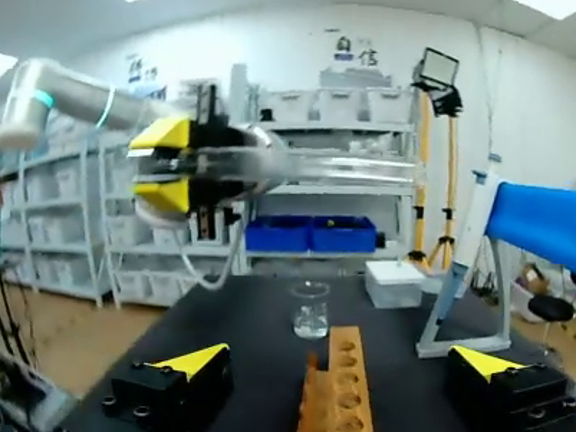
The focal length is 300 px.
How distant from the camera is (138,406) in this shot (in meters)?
0.059

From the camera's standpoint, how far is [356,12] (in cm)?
220.8

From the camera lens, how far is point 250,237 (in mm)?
1988

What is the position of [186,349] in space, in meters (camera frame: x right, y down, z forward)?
(-0.175, 0.211, 0.443)

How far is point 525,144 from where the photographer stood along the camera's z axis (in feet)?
7.023

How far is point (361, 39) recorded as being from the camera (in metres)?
2.240

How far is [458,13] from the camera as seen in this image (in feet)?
6.518

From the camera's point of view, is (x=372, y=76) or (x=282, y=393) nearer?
(x=282, y=393)

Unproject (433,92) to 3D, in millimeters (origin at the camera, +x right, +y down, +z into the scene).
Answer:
(994, -917, 1869)

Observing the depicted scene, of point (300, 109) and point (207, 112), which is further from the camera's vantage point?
point (300, 109)

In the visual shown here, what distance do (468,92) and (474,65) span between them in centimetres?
30.6

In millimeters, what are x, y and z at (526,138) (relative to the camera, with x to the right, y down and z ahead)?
(2177, -806, 2132)

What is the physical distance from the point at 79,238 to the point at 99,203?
444mm

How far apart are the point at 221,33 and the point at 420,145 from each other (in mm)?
2013

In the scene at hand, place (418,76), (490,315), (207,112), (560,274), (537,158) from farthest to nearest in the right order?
(537,158) → (560,274) → (418,76) → (490,315) → (207,112)

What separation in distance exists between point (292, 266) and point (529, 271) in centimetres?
187.9

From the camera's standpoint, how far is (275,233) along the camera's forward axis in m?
1.943

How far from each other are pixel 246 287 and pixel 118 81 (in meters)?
2.949

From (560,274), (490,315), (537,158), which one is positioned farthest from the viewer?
(537,158)

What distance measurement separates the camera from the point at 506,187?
288mm

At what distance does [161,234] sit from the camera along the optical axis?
215.2 centimetres

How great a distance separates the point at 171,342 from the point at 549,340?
2278mm
